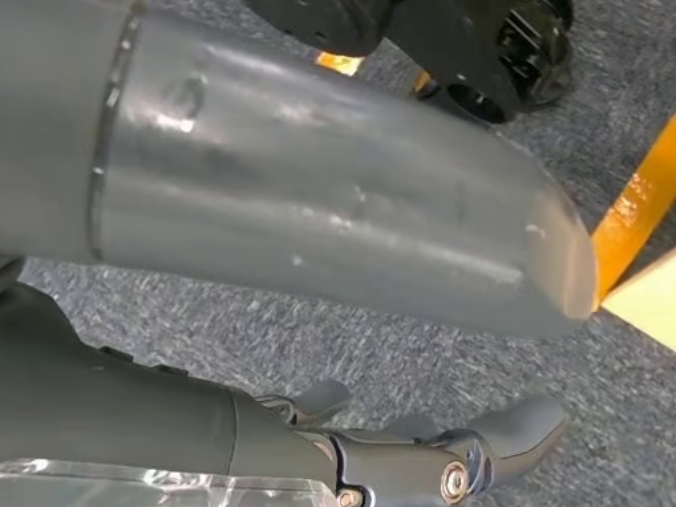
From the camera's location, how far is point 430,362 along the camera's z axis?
772 millimetres

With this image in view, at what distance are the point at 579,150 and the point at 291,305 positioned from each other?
1.532 feet

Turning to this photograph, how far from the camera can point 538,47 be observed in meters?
0.367

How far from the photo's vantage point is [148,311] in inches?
35.86

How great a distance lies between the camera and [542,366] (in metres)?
0.729

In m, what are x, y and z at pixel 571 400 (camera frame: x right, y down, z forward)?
(0.306, 0.192, 0.710)

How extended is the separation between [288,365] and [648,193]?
0.558 m

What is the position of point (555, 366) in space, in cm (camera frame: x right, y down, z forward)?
(28.9, 15.1, 72.4)

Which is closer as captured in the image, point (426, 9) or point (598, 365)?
point (426, 9)

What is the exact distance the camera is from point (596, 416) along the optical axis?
69.8 cm

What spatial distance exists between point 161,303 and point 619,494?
2.302ft

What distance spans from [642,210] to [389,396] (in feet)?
1.408

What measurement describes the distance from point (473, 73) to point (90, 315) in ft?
2.522

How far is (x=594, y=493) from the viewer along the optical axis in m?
0.682

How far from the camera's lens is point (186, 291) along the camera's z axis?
0.897 metres

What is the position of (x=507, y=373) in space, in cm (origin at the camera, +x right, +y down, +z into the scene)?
(22.9, 16.1, 74.0)

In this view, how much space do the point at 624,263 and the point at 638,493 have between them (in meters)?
0.297

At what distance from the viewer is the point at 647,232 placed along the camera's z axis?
0.728 meters

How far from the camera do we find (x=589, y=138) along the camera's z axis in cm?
77.3

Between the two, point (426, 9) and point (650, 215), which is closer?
point (426, 9)
